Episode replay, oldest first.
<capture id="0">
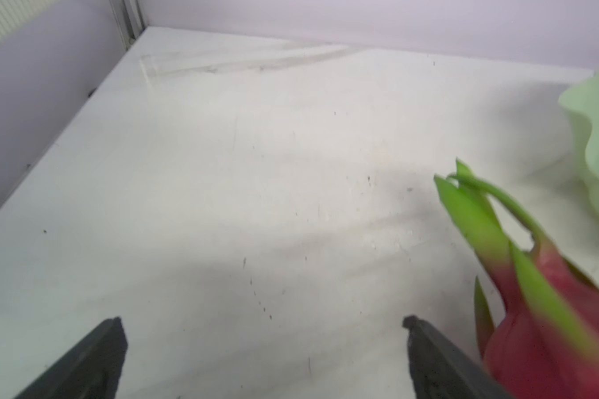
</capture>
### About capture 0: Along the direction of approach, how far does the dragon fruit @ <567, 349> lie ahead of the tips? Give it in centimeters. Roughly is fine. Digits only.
1

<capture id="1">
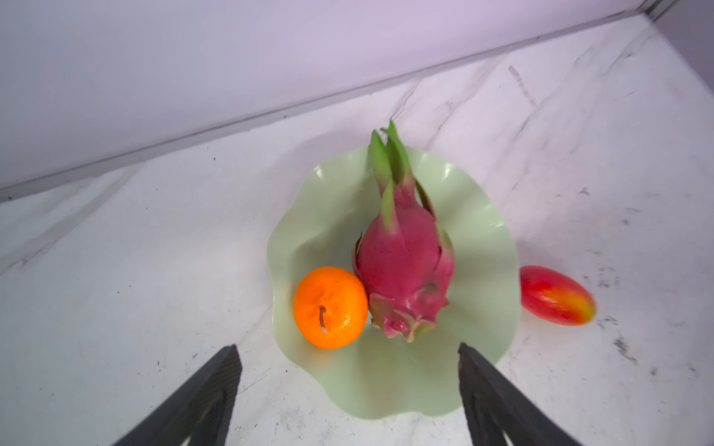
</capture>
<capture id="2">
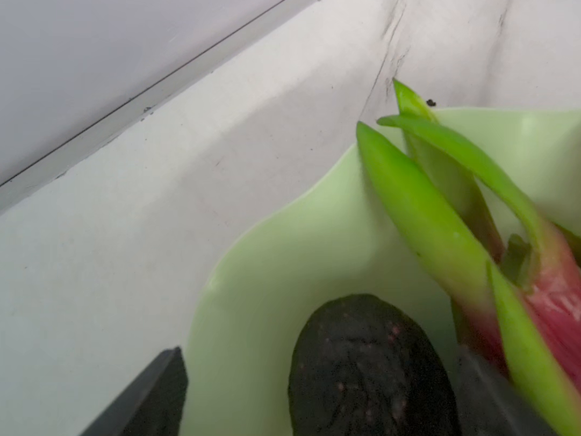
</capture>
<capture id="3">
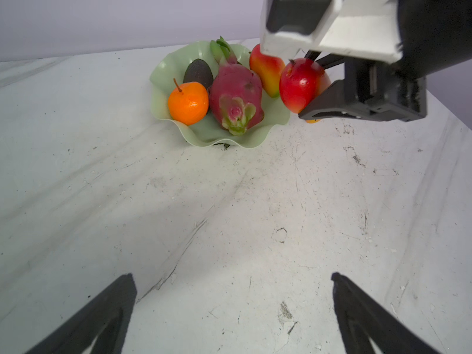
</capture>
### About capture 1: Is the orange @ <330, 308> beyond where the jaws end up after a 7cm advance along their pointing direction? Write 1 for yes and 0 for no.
1

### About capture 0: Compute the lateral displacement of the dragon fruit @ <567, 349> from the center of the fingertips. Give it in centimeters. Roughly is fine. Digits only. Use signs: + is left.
-12

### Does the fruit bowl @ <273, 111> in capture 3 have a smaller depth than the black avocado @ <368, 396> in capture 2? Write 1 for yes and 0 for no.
0

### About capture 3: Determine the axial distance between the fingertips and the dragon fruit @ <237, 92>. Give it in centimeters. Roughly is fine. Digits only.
24

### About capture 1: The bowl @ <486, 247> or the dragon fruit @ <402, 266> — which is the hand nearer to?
dragon fruit

